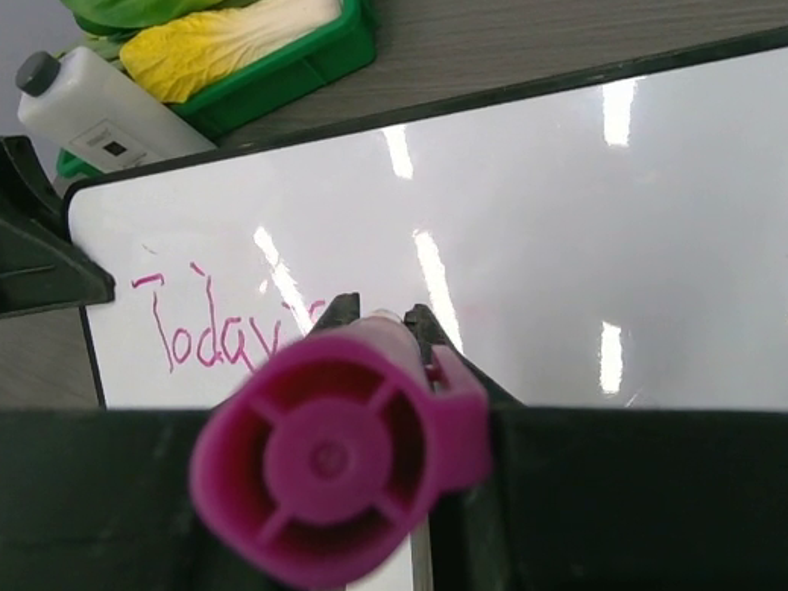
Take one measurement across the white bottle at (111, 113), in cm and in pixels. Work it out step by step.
True span: about 8.0 cm
Opposite edges: (79, 157), (135, 83)
Span in the image = sqrt((135 - 79)^2 + (157 - 83)^2) = 93 px
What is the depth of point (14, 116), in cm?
74.1
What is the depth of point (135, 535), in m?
0.030
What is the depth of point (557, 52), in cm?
44.2
